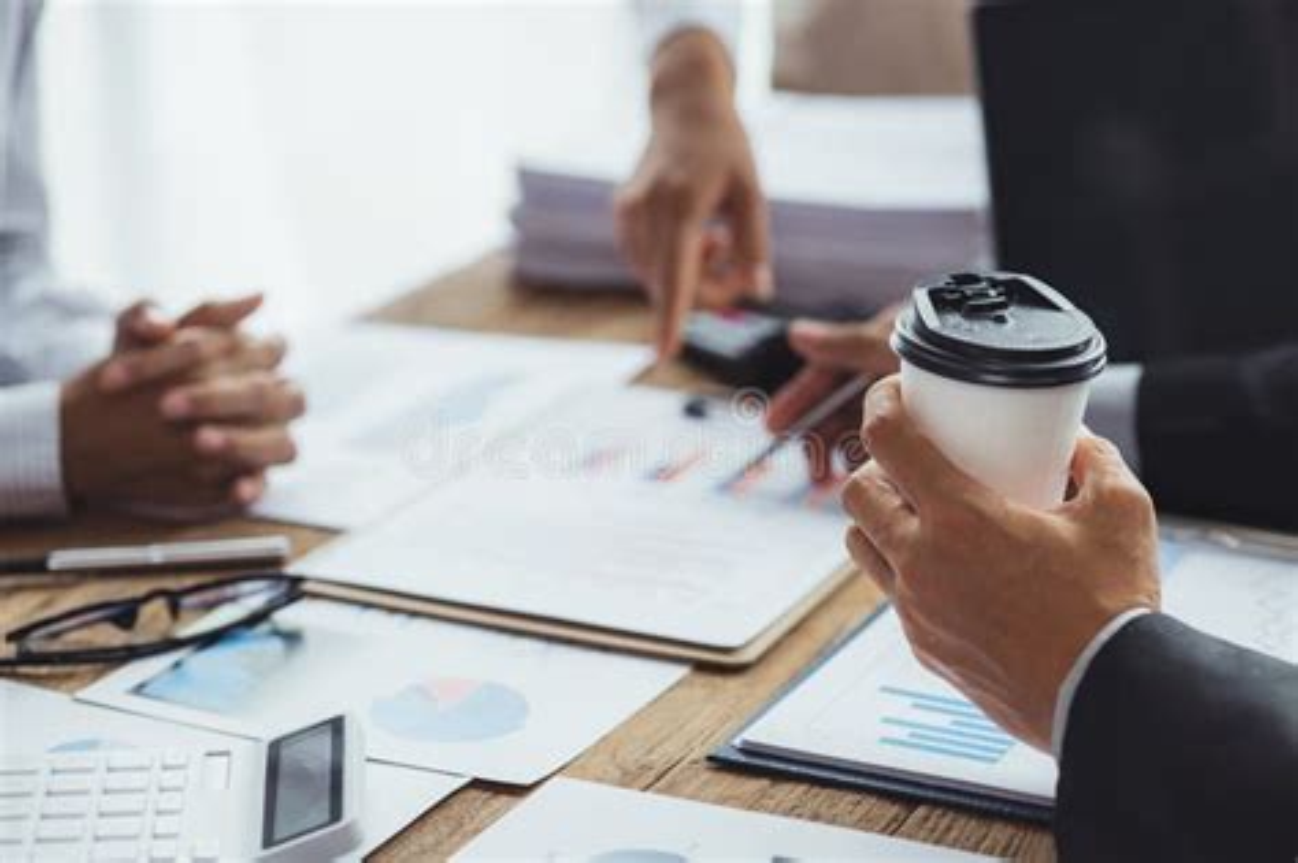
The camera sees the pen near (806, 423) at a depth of 1.74 m.
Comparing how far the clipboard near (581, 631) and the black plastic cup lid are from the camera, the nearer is the black plastic cup lid.
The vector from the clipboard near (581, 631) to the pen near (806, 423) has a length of 0.29 m.
